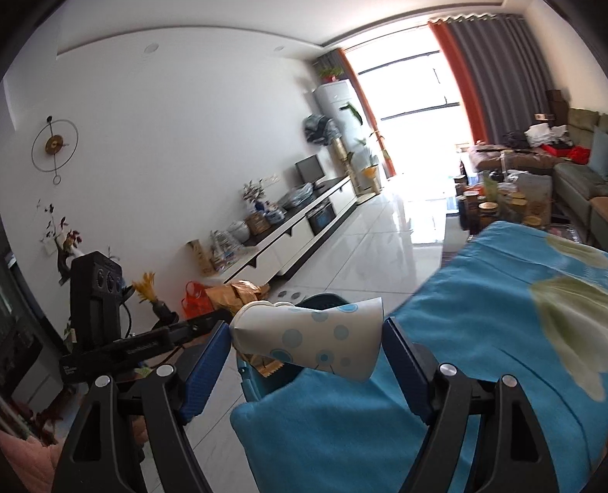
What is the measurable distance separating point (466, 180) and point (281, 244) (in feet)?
4.690

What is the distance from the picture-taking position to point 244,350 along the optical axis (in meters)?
0.108

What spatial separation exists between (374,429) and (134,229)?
175.6 centimetres

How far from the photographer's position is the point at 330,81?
2844 millimetres

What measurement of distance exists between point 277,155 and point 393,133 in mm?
2146

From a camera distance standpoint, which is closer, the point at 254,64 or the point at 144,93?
the point at 144,93

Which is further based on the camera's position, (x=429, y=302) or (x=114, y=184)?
(x=114, y=184)

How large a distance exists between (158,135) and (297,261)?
1601 mm

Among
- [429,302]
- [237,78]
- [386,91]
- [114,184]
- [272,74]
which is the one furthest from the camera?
[386,91]

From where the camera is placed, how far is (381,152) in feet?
10.664

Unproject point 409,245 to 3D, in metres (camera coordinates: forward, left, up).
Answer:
(1.702, -0.811, 0.017)

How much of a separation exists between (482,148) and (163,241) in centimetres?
316.7

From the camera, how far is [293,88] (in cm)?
268.7

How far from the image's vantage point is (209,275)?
65.35 inches

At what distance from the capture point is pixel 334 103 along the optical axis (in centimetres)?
282.7

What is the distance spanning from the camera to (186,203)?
5.432 ft

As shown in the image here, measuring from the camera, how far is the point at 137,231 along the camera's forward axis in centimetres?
136.0

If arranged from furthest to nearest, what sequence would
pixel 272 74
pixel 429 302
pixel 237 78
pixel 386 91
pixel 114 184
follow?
1. pixel 386 91
2. pixel 272 74
3. pixel 237 78
4. pixel 114 184
5. pixel 429 302

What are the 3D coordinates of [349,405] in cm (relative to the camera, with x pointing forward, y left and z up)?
(16.1, -3.8, -13.1)

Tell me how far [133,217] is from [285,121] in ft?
6.597

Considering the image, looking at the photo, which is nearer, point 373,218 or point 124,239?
point 124,239

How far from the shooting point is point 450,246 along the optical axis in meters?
0.856

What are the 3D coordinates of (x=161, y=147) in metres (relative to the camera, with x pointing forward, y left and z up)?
(1.499, 1.106, 0.793)
